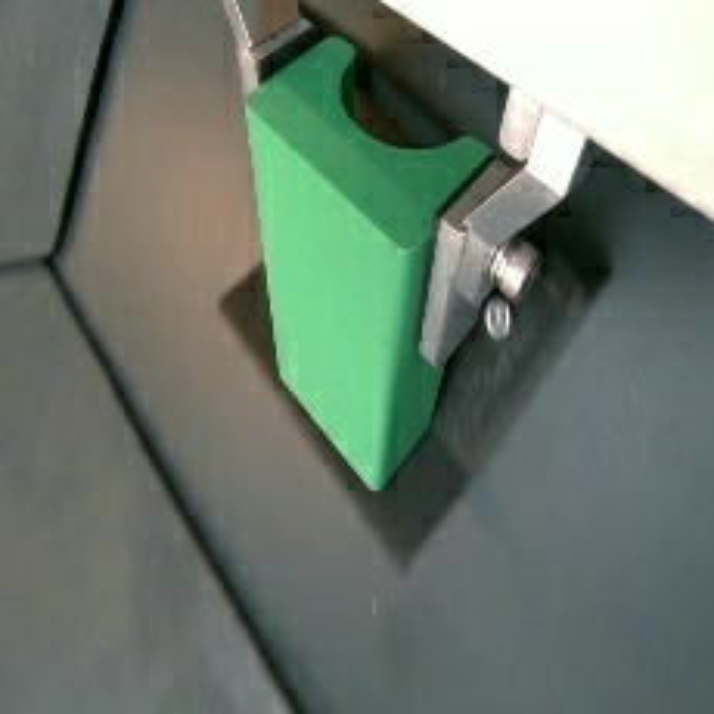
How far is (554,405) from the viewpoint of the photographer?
0.611 feet

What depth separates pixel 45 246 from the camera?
0.34m

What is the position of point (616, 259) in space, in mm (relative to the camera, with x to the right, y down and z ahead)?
(90, -26, 171)

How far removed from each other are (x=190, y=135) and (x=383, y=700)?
0.817ft

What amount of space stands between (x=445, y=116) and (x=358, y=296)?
93 mm

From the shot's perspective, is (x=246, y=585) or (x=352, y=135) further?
(x=246, y=585)

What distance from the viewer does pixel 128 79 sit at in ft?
0.96

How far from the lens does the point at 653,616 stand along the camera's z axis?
0.581 feet

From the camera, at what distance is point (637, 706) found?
183 mm

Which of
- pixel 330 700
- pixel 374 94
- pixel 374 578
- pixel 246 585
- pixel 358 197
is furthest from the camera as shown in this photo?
pixel 246 585

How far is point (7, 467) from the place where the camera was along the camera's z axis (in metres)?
0.30

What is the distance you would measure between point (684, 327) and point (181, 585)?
265 mm

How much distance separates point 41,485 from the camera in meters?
0.30

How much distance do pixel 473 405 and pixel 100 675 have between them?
0.23 meters

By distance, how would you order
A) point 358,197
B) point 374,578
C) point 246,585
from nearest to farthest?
point 358,197 < point 374,578 < point 246,585

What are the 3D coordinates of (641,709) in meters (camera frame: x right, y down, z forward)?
(0.104, 0.097, 0.182)

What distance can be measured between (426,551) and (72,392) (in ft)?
0.82

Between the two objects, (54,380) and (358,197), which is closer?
(358,197)

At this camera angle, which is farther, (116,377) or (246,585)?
(116,377)

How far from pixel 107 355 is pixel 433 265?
29.0 cm

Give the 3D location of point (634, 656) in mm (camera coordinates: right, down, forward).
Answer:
(101, 82, 181)

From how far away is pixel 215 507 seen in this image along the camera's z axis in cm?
29.2

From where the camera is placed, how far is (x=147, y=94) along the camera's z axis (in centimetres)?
28.6
